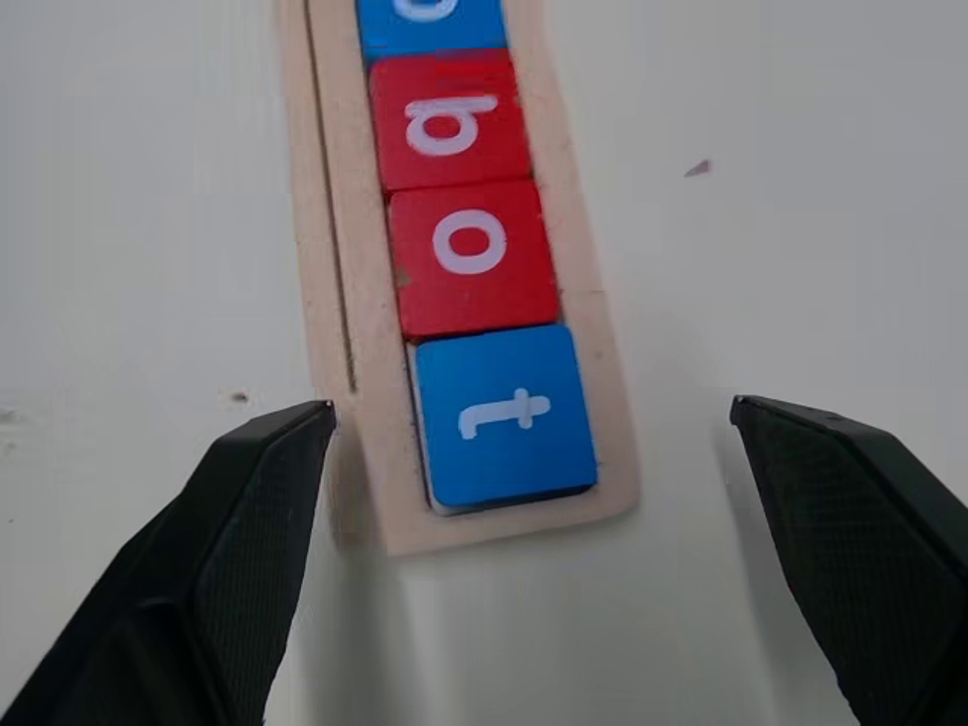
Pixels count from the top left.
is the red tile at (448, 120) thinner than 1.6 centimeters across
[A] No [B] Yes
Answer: A
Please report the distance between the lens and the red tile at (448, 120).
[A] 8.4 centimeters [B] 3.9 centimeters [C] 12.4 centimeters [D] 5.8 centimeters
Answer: C
